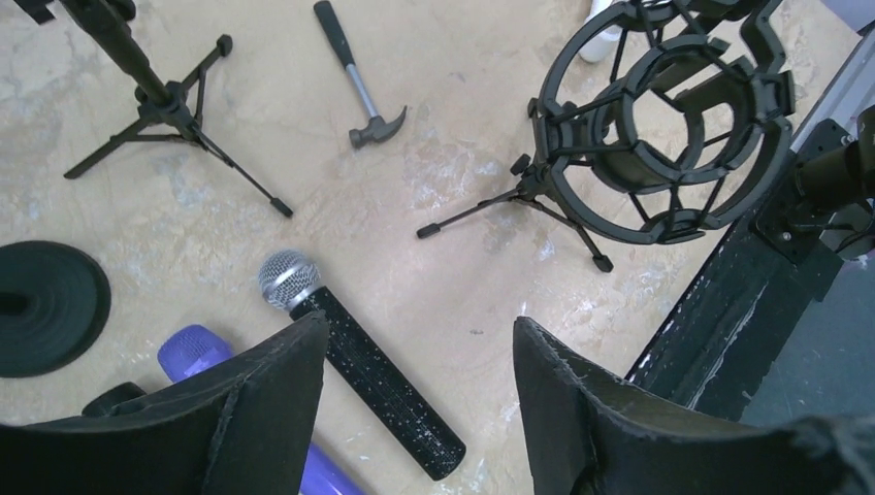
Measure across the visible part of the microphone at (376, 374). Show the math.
True span ≈ 22.9 cm
Edge pixels: (268, 258), (459, 463)
Apparent span = sqrt((459 - 268)^2 + (463 - 258)^2) = 280 px
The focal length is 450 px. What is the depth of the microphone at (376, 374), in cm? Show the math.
Depth = focal length * true span / apparent span = 450 * 22.9 / 280 = 36.8 cm
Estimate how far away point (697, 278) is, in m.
0.47
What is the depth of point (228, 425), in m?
0.08
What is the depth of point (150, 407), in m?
0.07
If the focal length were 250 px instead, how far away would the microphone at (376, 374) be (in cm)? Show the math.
Depth = focal length * true span / apparent span = 250 * 22.9 / 280 = 20.4 cm
